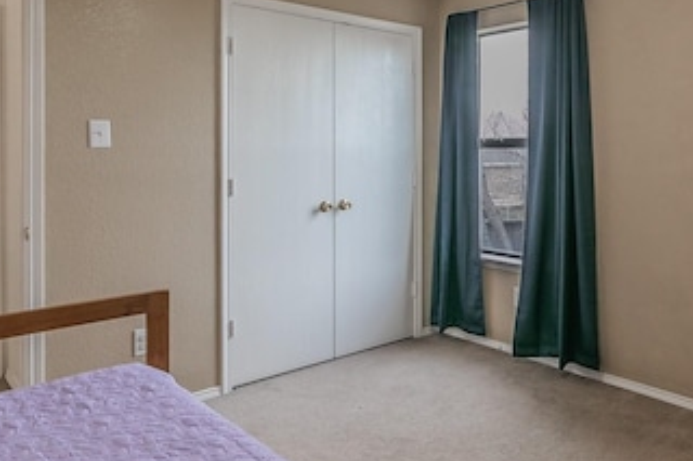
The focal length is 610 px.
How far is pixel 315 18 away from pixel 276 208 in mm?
1111

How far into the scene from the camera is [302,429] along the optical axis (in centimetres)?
300

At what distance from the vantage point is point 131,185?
314 cm

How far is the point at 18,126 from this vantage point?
3277 millimetres

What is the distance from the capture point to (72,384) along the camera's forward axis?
6.57 feet

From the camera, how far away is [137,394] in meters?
1.89

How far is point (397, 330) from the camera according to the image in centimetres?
414

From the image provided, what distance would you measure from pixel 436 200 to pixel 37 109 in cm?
223

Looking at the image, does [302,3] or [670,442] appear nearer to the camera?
[670,442]

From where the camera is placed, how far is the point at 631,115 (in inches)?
114

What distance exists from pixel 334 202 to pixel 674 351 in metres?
2.07

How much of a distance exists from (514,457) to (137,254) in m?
1.94

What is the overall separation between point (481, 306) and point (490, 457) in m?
1.43

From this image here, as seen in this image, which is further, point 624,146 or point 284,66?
point 284,66

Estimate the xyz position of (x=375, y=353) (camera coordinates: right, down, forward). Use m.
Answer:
(0.22, 0.75, 3.94)

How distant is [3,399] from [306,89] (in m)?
2.16

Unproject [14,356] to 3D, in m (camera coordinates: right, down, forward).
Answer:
(-1.58, 0.59, 3.61)

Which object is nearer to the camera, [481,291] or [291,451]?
[291,451]

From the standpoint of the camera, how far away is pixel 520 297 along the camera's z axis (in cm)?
349

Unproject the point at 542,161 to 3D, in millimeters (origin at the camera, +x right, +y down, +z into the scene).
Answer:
(1100, -384, 3267)

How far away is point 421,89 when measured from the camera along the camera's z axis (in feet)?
13.2
